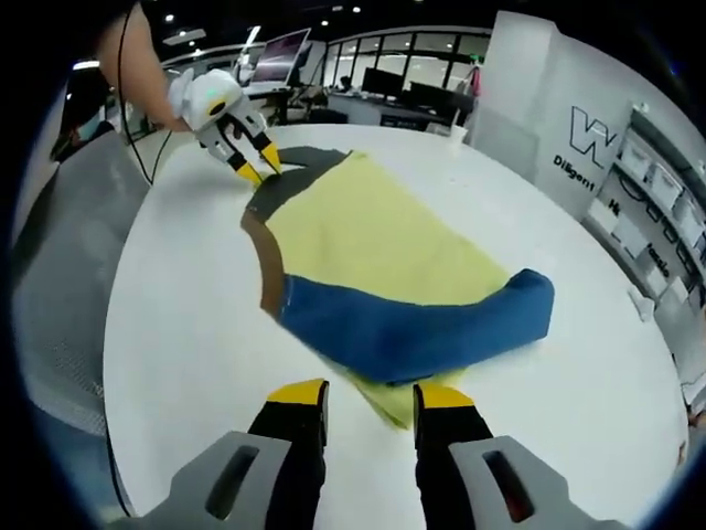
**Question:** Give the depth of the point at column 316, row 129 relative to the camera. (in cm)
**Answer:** 57.7 cm

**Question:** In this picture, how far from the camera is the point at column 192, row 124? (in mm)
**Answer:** 180 mm

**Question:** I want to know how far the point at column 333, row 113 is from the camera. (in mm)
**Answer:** 2172 mm

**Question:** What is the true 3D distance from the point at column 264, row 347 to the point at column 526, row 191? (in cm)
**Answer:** 82.0 cm

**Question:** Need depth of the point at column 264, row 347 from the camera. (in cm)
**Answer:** 14.7 cm

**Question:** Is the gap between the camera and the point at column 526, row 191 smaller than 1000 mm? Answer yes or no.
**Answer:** Yes

